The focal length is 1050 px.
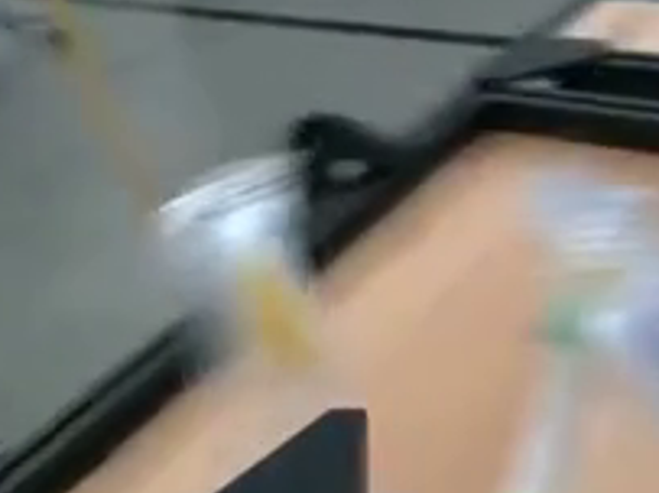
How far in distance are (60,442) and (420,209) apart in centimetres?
21.1

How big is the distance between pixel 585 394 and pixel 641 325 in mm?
229

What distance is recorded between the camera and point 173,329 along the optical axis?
0.461 meters

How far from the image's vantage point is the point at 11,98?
328.3 centimetres

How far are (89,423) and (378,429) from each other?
0.380 ft

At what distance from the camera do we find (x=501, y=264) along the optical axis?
0.476 m

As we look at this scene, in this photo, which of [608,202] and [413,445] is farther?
[608,202]

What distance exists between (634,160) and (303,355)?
1.197 ft

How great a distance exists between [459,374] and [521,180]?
0.149 metres

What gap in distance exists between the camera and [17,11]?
3.669 m

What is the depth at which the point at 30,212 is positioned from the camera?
101.69 inches

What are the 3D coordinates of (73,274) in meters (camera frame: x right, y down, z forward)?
(-0.536, 0.060, 2.287)

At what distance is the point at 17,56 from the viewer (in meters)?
3.594

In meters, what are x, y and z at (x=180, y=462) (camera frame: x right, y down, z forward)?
(-0.057, 0.084, 0.417)

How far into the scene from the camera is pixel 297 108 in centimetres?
271.6

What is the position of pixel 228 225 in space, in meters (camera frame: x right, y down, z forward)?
(-0.018, -0.004, 0.201)

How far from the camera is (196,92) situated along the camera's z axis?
2960 millimetres

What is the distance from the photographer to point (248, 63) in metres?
3.052

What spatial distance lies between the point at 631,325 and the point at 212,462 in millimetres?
269
